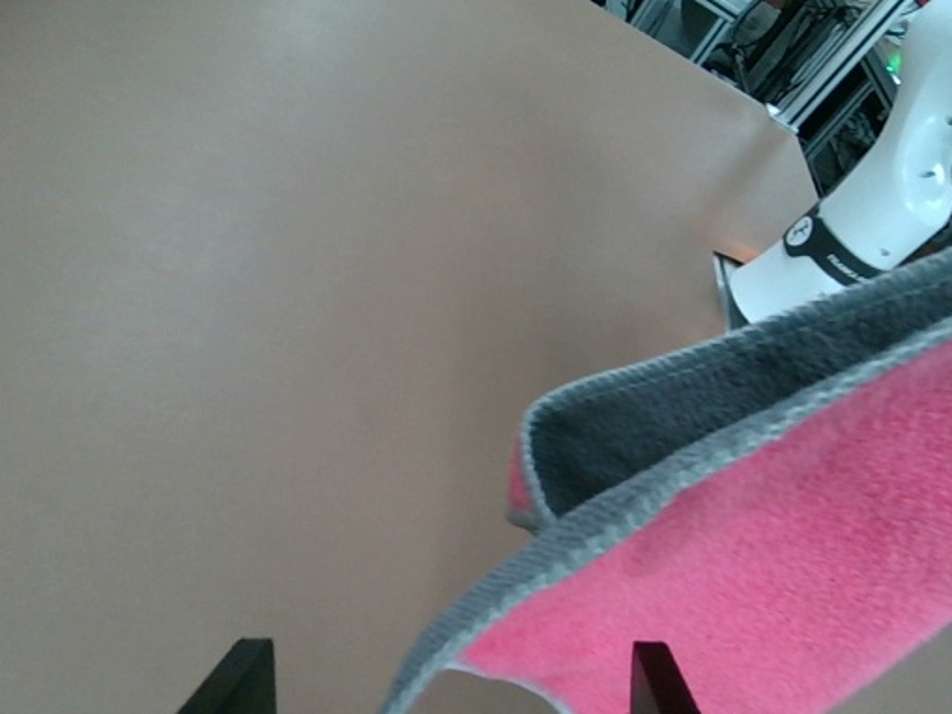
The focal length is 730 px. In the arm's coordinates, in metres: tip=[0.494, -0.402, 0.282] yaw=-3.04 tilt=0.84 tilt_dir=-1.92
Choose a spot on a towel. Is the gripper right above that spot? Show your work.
Towel: at (778, 499)
Going straight down, the gripper lands at: (454, 665)
Gap right in the picture ≈ 0.068 m
Gap up in the picture ≈ 0.037 m
Picture right, in the arm's axes = (cos(yaw), sin(yaw)) = (cos(-3.04), sin(-3.04)) = (-0.995, -0.101)
Picture up, in the arm's axes = (-sin(yaw), cos(yaw)) = (0.101, -0.995)
Move = gap right × picture right + gap up × picture up = 0.068 × (-0.995, -0.101) + 0.037 × (0.101, -0.995) = (-0.064, -0.044) m
Goal = tip + move = (0.494, -0.402) + (-0.064, -0.044) = (0.430, -0.446) m
Length of the move = √((-0.064)² + (-0.044)²) = 0.078 m
Lined up (within 0.02 m)? 0.078 ≥ 0.02, so no
